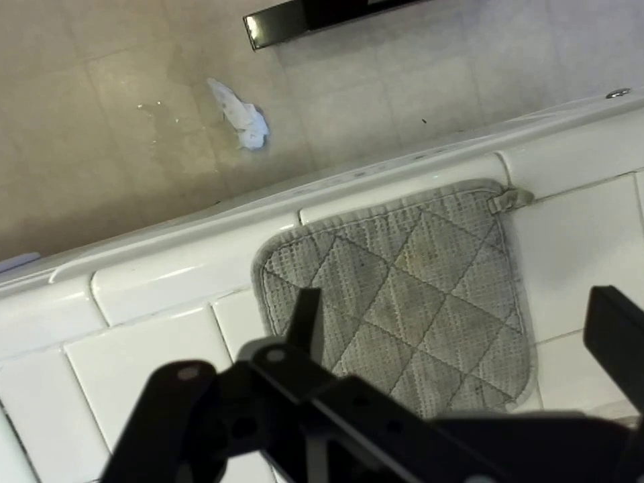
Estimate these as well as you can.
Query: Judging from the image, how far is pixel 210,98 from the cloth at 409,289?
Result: About 1.01m.
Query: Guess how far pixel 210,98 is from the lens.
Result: About 1.24m.
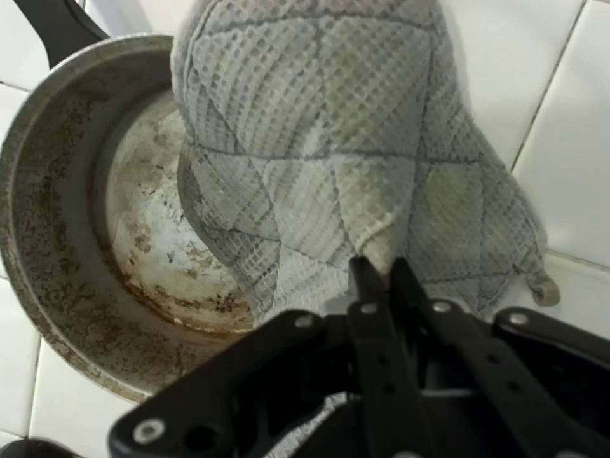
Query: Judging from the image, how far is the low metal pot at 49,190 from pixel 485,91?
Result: About 0.21m.
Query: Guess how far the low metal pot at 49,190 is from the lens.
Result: About 0.21m.
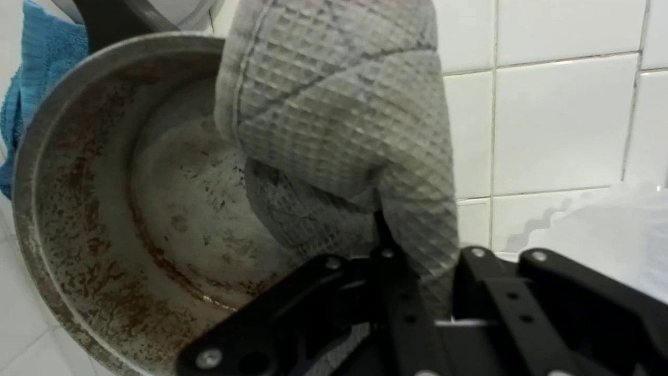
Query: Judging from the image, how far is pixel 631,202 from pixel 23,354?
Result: About 0.61m.
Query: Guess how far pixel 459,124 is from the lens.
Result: About 0.33m.
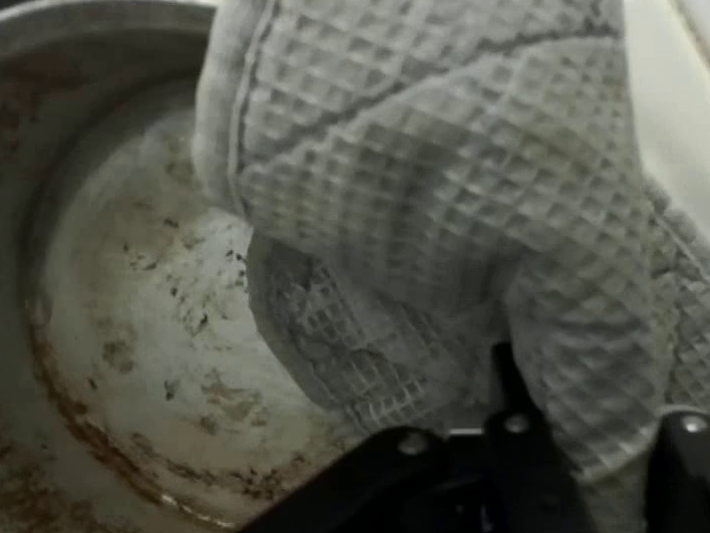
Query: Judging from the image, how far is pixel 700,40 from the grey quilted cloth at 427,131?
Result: About 0.09m.
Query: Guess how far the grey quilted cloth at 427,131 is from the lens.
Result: About 0.11m.
